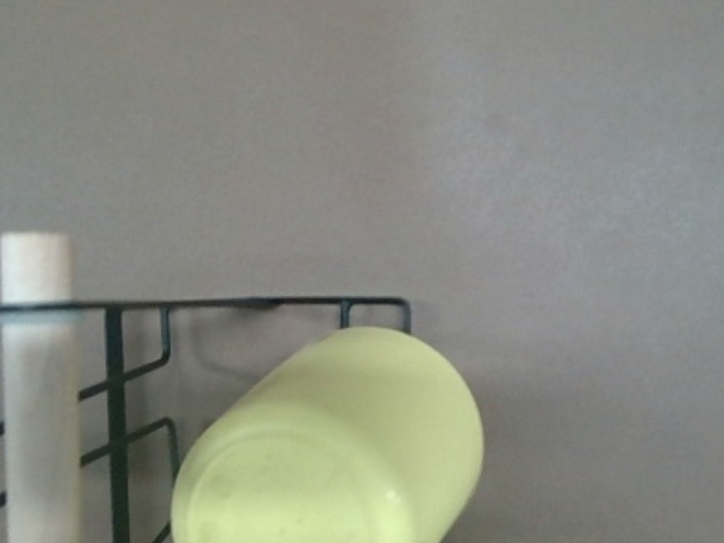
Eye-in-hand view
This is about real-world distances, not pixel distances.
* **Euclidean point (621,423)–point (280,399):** 19.1 cm
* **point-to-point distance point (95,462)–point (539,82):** 25.6 cm
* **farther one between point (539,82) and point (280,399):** point (539,82)
